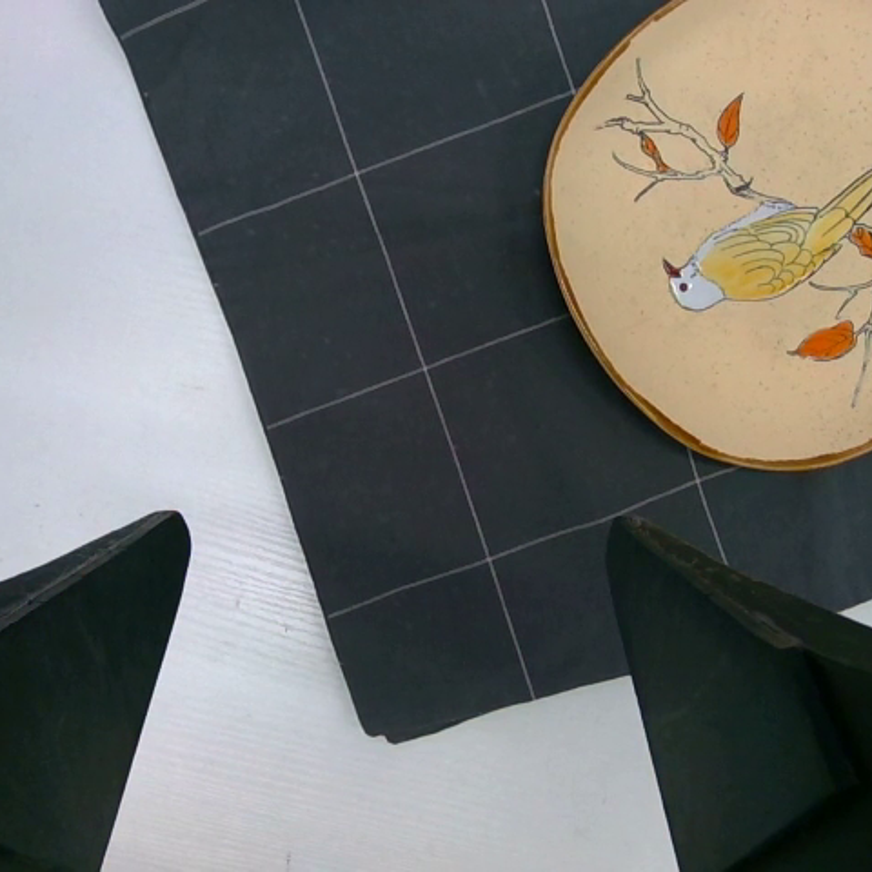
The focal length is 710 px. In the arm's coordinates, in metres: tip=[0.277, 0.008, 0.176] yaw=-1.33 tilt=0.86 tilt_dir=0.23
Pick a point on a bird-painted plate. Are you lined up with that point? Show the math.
Bird-painted plate: at (780, 182)
Going straight down, the gripper lands at: (403, 478)
Offset right in the picture ~ 0.156 m
Offset up in the picture ~ 0.125 m
Picture right, in the arm's axes = (cos(yaw), sin(yaw)) = (cos(-1.33), sin(-1.33)) = (0.238, -0.971)
Picture up, in the arm's axes = (-sin(yaw), cos(yaw)) = (0.971, 0.238)
Move = offset right * picture right + offset up * picture up = 0.156 * (0.238, -0.971) + 0.125 * (0.971, 0.238) = (0.159, -0.122) m
Target = tip + move = (0.277, 0.008) + (0.159, -0.122) = (0.436, -0.114) m
Length of the move = sqrt(0.159**2 + (-0.122)**2) = 0.200 m
Lined up (within 0.02 m)? 0.200 >= 0.02, so no
